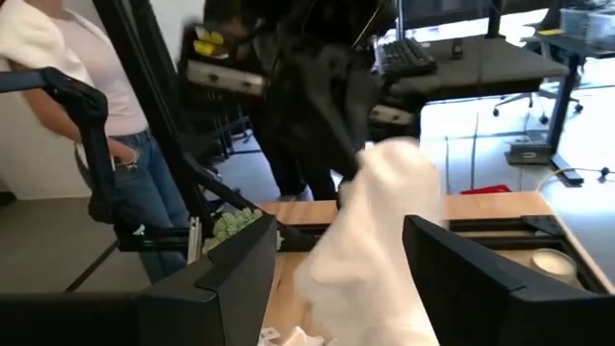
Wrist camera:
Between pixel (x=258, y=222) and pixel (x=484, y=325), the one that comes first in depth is pixel (x=484, y=325).
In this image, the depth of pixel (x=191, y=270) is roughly 66 mm.
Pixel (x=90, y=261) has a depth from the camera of 2040 mm.
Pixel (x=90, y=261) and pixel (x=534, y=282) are 2548 mm apart.
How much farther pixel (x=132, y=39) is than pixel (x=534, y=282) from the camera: 464 mm.
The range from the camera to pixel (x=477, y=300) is 67 mm.
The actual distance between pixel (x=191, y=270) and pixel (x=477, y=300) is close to 62 mm.
